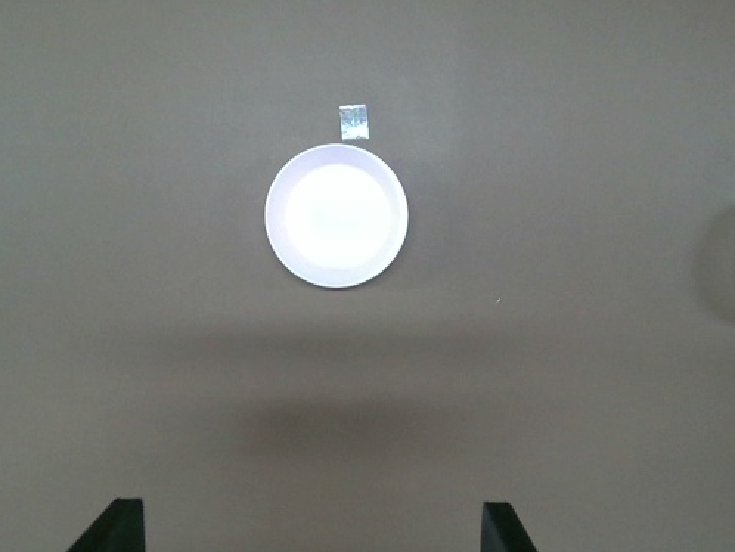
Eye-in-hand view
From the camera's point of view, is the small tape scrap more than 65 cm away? no
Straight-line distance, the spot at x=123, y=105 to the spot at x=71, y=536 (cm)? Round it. 42 cm
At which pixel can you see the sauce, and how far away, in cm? no sauce in this image
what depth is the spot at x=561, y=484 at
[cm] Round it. 55 cm
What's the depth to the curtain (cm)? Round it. not visible
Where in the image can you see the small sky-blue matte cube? no small sky-blue matte cube visible
